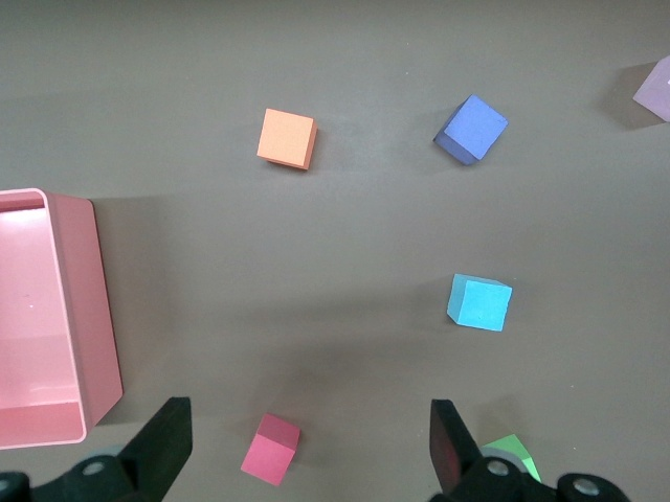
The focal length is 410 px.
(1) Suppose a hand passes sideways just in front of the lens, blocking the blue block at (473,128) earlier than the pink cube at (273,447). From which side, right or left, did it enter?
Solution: Right.
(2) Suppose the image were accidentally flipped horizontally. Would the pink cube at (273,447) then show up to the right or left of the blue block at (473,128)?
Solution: Right.
